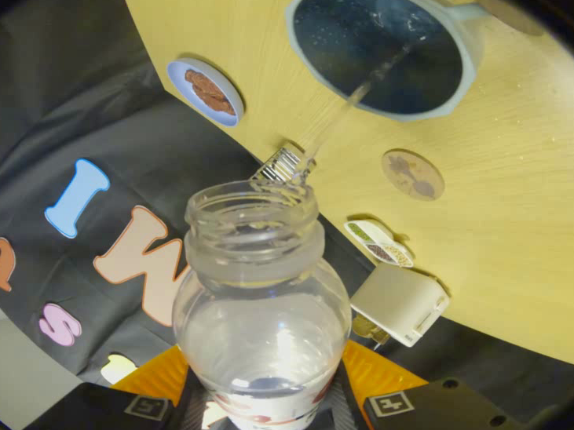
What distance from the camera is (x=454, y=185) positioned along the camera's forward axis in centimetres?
26.0

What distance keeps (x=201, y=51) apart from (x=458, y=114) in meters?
0.369

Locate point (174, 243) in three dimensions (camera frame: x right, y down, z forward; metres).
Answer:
(-0.347, 0.097, 0.738)

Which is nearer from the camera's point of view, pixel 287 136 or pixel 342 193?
pixel 287 136

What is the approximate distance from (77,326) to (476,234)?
1.208 metres

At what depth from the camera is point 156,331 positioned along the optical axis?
0.719 metres

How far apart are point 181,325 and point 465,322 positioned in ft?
2.475

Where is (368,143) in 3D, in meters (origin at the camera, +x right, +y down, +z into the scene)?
(0.108, -0.109, 0.317)

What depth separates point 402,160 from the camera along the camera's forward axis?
29.4 cm

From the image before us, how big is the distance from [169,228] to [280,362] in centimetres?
75.1

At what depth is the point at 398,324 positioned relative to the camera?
1.407 feet

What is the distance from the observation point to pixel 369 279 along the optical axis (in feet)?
1.923

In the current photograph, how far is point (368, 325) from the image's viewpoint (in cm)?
52.2

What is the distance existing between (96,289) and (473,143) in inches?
40.24

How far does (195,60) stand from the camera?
0.324 meters

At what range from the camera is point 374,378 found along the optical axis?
8.3 cm

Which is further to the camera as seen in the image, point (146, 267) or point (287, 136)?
point (146, 267)

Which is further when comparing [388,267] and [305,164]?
[388,267]

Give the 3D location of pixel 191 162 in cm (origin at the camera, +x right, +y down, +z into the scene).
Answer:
(-29.0, -19.0, 74.4)

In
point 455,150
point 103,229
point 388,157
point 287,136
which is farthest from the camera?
point 103,229

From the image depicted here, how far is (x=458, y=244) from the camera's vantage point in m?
0.353

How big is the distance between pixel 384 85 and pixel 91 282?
3.162 ft

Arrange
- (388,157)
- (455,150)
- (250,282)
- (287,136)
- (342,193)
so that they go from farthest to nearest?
(342,193) > (287,136) > (388,157) > (455,150) > (250,282)
